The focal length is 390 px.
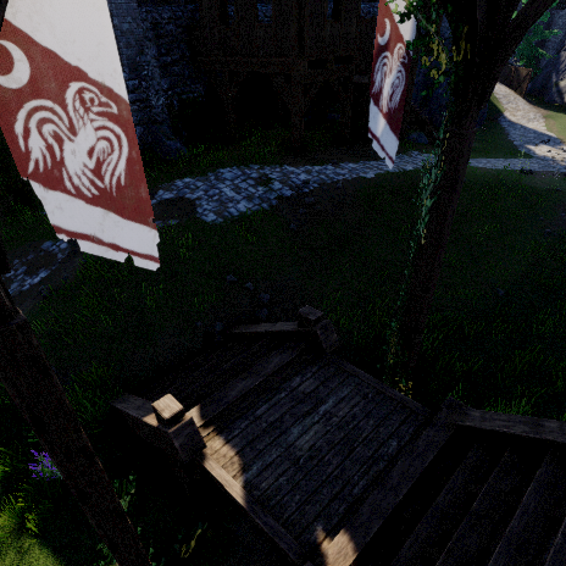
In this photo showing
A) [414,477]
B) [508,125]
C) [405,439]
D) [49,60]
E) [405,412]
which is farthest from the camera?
[508,125]

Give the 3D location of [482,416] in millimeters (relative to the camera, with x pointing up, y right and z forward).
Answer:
(-1851, 2718, 5320)

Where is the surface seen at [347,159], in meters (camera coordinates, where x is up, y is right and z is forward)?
(4.80, 2.49, 16.26)

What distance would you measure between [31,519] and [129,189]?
5.86 meters

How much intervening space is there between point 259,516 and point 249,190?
10.2 meters

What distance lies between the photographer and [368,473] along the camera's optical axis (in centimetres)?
496

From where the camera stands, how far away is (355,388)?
625 centimetres

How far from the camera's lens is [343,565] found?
3.88m

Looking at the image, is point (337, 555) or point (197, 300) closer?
point (337, 555)

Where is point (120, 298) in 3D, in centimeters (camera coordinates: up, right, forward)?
(-40, -396, 928)

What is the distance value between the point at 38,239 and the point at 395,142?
40.2 ft

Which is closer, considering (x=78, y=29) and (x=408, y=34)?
(x=78, y=29)

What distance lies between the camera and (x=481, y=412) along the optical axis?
5403 millimetres

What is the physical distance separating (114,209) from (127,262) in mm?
7367

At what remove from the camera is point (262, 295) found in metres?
10.1

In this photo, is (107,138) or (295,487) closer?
(107,138)

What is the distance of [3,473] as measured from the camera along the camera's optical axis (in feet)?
20.3

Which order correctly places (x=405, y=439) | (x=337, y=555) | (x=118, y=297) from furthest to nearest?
(x=118, y=297) > (x=405, y=439) > (x=337, y=555)

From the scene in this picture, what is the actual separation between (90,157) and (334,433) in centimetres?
462

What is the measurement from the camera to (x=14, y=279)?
11455mm

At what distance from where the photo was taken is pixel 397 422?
567 centimetres

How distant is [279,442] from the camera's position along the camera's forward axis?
5372 millimetres

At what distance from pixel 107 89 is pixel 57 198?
774 millimetres
